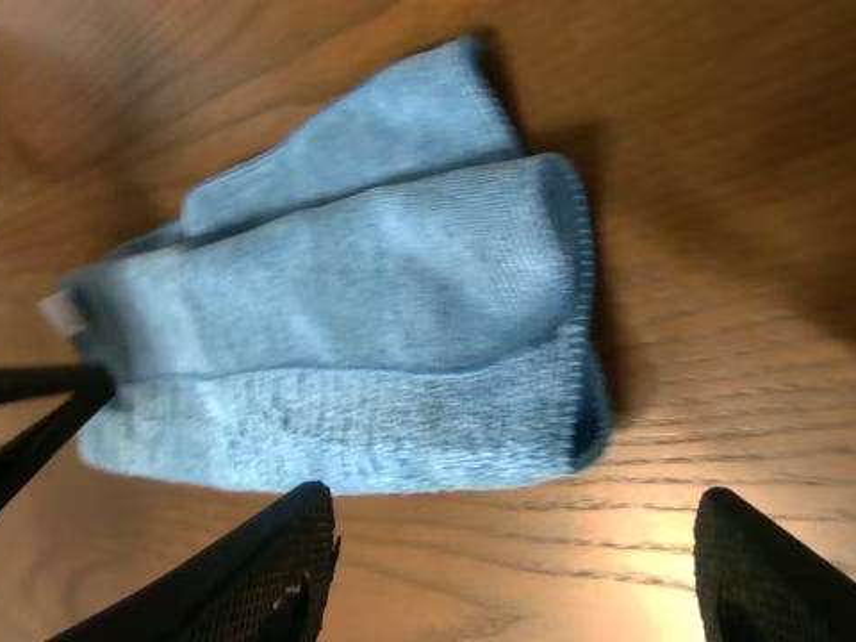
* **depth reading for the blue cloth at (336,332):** 19.6 cm
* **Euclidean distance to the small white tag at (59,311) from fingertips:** 30.5 cm
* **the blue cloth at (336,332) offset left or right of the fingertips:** left: 6.0 cm
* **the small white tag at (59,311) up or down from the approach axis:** down
